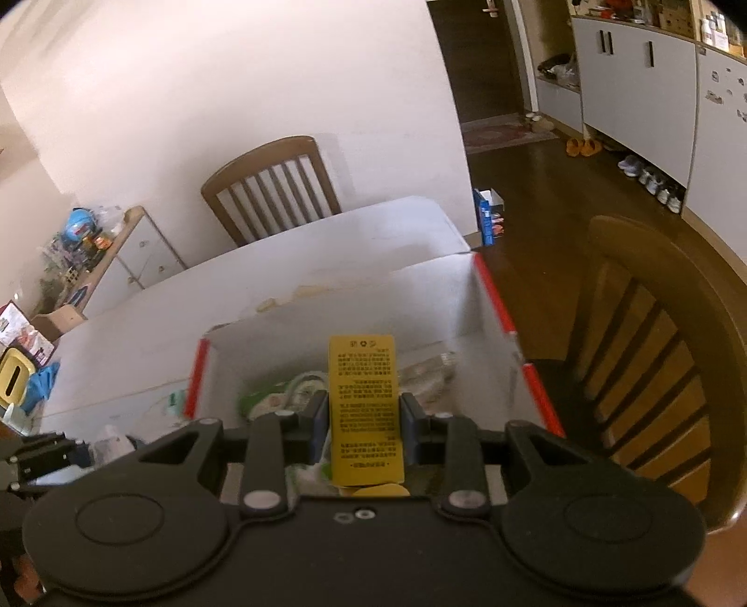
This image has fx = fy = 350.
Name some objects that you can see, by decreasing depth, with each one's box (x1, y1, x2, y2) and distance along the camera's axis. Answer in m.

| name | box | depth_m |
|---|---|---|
| dark wooden door | [428, 0, 522, 123] | 2.004 |
| orange shoe | [566, 138, 582, 157] | 1.865 |
| orange shoe | [580, 140, 603, 157] | 1.793 |
| wooden chair | [201, 136, 341, 247] | 1.187 |
| white cabinet | [83, 258, 142, 318] | 0.968 |
| white cardboard box | [186, 254, 562, 432] | 0.332 |

